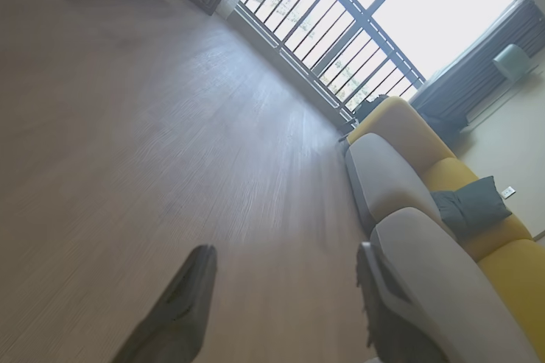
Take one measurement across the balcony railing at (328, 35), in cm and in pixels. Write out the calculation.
Actual span ~ 77.6 cm
Endpoints: (296, 67), (361, 5)
Span in pixels = sqrt((361 - 296)**2 + (67 - 5)**2) = 90 px
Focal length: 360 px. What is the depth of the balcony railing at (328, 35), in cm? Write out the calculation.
Depth = focal length * actual span / span in pixels = 360 * 77.6 / 90 = 310.4 cm
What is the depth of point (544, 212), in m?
2.169
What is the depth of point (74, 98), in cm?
99.2
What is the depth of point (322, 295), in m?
1.250
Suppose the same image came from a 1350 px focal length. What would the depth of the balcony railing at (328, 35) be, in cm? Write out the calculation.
Depth = focal length * actual span / span in pixels = 1350 * 77.6 / 90 = 1164.0 cm
